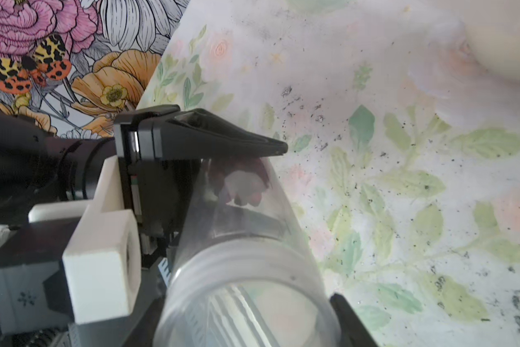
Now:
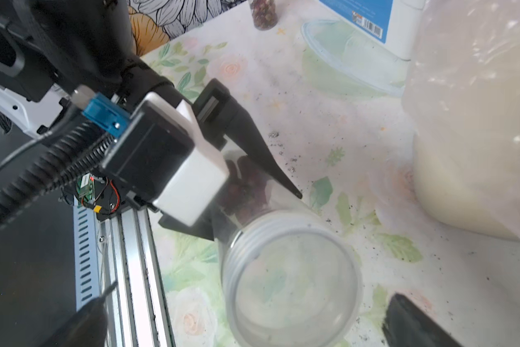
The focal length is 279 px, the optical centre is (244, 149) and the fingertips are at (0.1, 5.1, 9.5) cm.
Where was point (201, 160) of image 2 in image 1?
[80, 259]
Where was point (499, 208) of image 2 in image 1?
out of view
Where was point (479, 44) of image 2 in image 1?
out of view
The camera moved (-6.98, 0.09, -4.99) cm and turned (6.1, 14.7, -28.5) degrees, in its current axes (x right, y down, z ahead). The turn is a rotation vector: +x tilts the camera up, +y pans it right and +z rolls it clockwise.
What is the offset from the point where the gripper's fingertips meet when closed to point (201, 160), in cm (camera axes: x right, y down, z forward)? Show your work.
In image 1: (80, 259)
Lens distortion: small
Corrected for the turn = (80, 259) rotated by (-6.1, -14.7, 28.5) degrees = (-99, 185)
Disparity in x = -99 - 201 = -300 px
Pixels from centre = -99 - 244 = -343 px
Depth = (focal length * move right - pixels from centre * move ahead) / disparity = (279 * (-6.98) - (-343) * (-4.99)) / (-300) = (-1947.42 - 1711.57) / (-300) = -3658.99 / (-300) = 12.2 cm
Right of the camera = (x - centre x) * depth / focal length = (201 - 244) * 12.2 / 279 = -1.9 cm
Down from the camera = (y - centre y) * depth / focal length = (160 - 149) * 12.2 / 279 = 0.5 cm
Offset = (right, down, depth) - fingertips = (-1.9, 0.5, 12.2) - (0.1, 5.1, 9.5) = (-2.0, -4.6, 2.7) cm
Is that point where the fingertips would close? no
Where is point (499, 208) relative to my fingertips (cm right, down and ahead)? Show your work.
In image 1: out of view, so can't triangulate
Estimated depth: about 21.0 cm
Right of the camera: about 19.3 cm
Down from the camera: about 4.1 cm
Offset = (right, down, depth) - fingertips = (19.3, 4.1, 21.0) - (0.1, 5.1, 9.5) = (19.2, -1.0, 11.5) cm
Is that point where the fingertips would close? no
